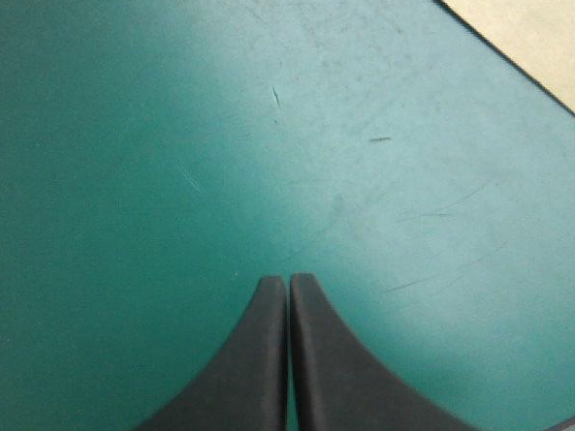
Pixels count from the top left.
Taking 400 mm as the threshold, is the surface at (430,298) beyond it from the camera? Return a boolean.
false
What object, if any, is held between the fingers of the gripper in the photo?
No object is held.
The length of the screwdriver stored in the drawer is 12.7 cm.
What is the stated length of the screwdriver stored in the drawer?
The stated length of the screwdriver is 12.7 cm.
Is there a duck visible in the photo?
No, there is not.
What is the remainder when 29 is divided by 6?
The remainder is 5.
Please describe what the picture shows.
The picture shows dark gripper fingers at the bottom edge in front of a scuffed teal-green surface, with a beige area in the upper right corner.
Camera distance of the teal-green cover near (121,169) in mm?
221
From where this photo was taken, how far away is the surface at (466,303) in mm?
197
